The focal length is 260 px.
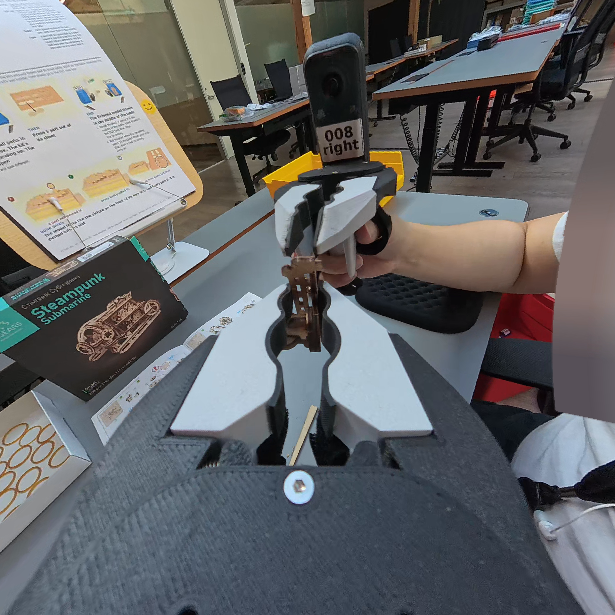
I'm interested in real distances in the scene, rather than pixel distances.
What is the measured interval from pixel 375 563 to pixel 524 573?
0.082 ft

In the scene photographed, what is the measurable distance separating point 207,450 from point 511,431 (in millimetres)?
465

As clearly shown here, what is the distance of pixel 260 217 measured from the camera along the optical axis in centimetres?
74.4

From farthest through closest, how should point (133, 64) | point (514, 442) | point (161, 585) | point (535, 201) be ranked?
1. point (133, 64)
2. point (535, 201)
3. point (514, 442)
4. point (161, 585)

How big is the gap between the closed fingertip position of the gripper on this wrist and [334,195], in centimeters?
5.8

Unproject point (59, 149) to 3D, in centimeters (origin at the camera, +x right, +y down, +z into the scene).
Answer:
(-40.1, -25.5, 41.6)

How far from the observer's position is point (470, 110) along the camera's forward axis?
2.038 m

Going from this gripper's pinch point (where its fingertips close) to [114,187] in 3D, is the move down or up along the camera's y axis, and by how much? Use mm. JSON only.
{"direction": "up", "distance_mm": 202}

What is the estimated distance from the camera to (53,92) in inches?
16.13

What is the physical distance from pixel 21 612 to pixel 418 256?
35.6 cm

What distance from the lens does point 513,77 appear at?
1.137 meters

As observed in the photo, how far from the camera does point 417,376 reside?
0.078 metres

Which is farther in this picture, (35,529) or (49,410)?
(49,410)

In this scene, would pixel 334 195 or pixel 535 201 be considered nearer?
pixel 334 195

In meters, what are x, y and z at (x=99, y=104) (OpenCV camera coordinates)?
(-0.360, -0.352, 0.446)

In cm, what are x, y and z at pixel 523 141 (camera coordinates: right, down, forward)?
(217.8, -168.0, 260.5)

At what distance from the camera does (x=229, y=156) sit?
464.1 centimetres

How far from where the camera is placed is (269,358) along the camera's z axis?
85 millimetres

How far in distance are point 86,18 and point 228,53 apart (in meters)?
2.010

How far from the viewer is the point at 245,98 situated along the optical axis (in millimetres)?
2802

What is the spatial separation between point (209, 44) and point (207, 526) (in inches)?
230.16

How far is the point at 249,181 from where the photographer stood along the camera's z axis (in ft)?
8.395

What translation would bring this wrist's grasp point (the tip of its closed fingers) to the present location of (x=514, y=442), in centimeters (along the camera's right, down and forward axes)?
(28.8, 20.1, 20.6)

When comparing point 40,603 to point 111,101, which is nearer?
point 40,603

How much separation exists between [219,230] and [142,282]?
379 millimetres

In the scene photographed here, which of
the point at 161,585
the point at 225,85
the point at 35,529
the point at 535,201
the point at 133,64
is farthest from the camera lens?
the point at 133,64

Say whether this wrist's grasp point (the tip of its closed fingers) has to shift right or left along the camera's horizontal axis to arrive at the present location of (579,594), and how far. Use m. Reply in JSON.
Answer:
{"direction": "right", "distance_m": 0.216}
